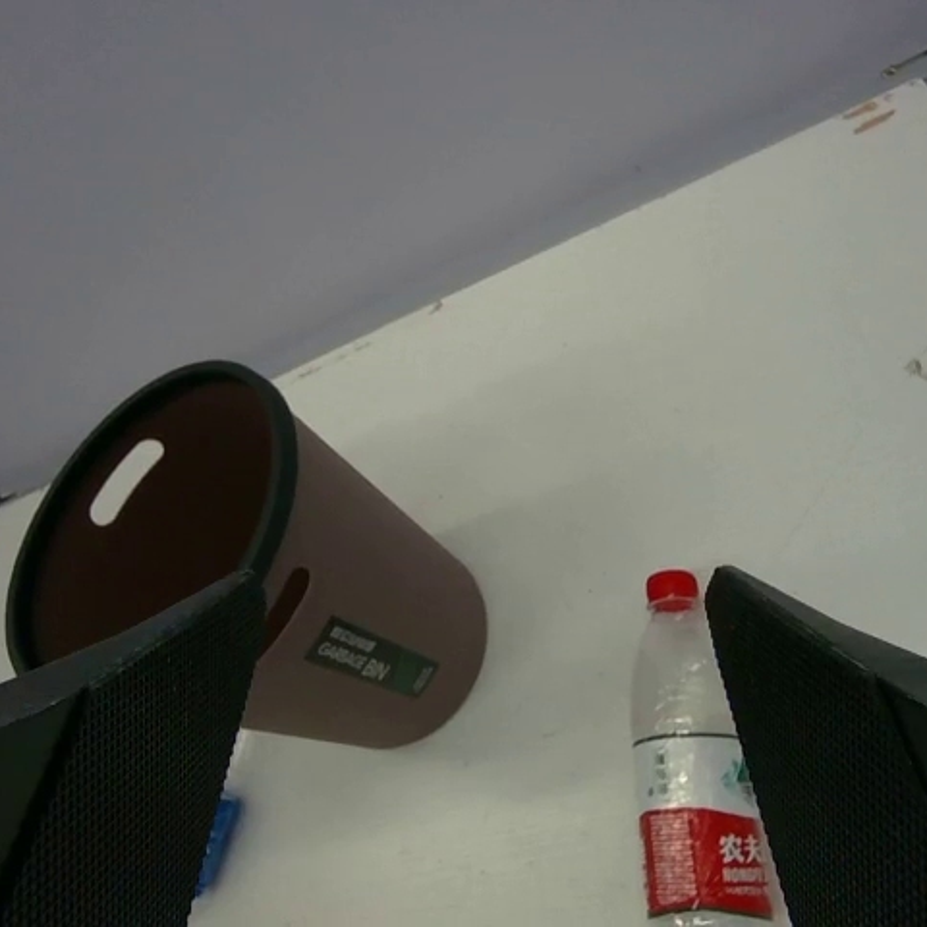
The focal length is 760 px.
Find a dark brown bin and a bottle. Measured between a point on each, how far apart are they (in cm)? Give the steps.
Dark brown bin: at (375, 617), depth ~ 42.4 cm
Bottle: at (705, 854), depth ~ 37.4 cm
Gap across the image ~ 20.3 cm
Depth gap = 42.4 - 37.4 = 5.0 cm
Total distance = sqrt(gap across the image**2 + depth gap**2) = sqrt(20.3**2 + 5.0**2) = 20.9 cm
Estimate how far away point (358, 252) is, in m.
0.718
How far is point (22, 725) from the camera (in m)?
0.074
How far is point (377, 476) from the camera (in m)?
0.671
